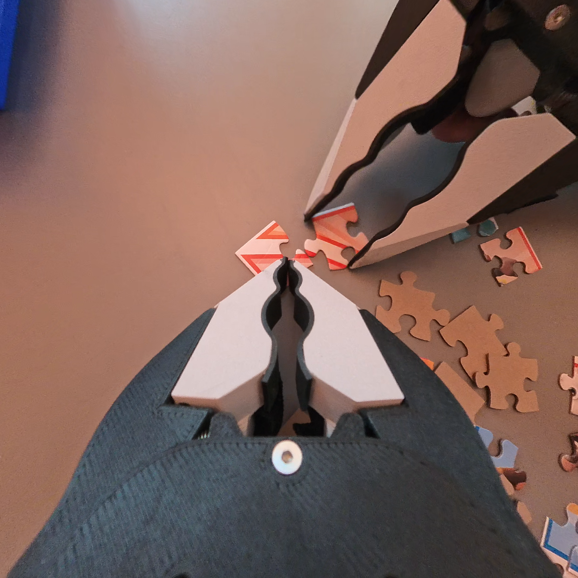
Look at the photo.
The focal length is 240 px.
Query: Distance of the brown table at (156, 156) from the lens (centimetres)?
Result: 15.4 centimetres
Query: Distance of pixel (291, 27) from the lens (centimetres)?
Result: 18.2 centimetres
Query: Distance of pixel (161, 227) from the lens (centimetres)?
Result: 14.8 centimetres
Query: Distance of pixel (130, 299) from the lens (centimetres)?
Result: 14.0 centimetres
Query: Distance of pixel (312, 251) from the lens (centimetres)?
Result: 15.8 centimetres
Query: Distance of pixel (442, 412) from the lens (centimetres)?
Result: 6.1 centimetres
